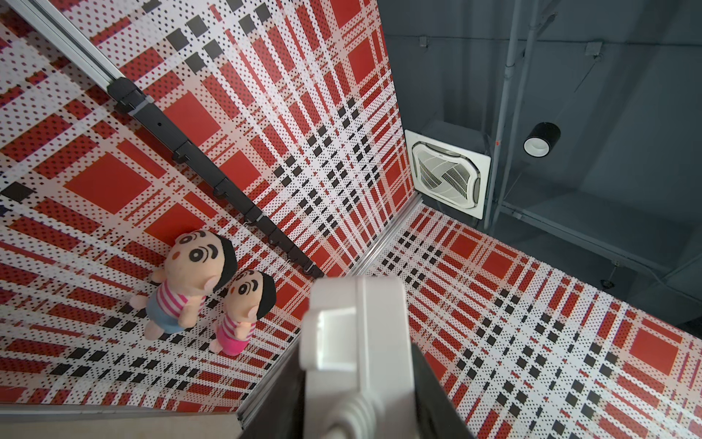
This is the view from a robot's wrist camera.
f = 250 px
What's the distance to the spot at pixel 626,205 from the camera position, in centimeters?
246.8 centimeters
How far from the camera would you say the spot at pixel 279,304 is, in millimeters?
748 millimeters
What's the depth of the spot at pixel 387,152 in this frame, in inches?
31.1 inches
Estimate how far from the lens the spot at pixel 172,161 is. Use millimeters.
415 millimeters
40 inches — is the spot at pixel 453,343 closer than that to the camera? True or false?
true
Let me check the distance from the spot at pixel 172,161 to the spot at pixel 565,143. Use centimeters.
322.1 centimeters
